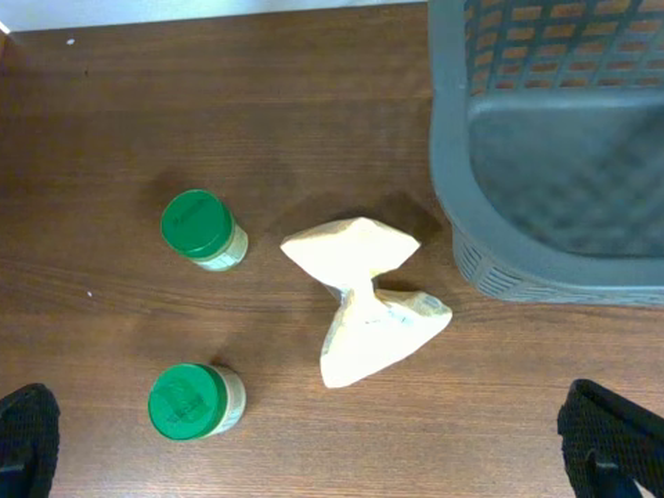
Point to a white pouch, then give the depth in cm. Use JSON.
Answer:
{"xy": [364, 311], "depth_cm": 42.1}

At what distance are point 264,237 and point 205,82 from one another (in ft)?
0.79

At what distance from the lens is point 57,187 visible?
584 mm

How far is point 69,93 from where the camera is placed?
0.63 m

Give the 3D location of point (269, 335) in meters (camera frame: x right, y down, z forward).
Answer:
(-0.068, 0.094, 0.488)

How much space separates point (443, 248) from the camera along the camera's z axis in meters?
0.49

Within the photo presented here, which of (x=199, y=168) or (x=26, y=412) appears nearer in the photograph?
(x=26, y=412)

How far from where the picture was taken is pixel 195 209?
0.45 metres

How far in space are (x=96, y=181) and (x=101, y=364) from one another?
232mm

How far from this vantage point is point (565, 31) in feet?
1.36

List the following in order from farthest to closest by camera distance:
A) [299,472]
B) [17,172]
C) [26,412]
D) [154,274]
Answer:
[17,172] > [154,274] > [299,472] > [26,412]

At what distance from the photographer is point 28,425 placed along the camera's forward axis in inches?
3.46

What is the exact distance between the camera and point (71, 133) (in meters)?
0.61

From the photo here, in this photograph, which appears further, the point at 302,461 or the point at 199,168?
the point at 199,168

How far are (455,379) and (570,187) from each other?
231mm

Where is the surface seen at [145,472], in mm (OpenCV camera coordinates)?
(-193, 232, 465)

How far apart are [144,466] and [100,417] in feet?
0.25

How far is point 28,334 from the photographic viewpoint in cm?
52.9
